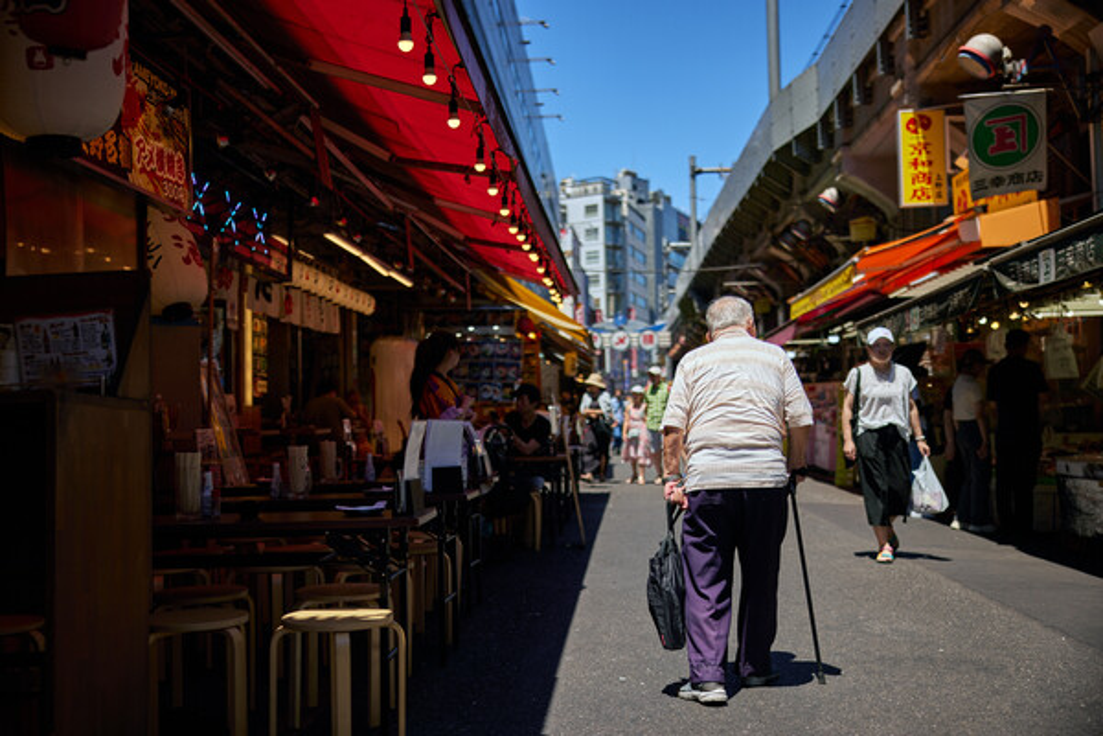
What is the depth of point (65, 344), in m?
3.615
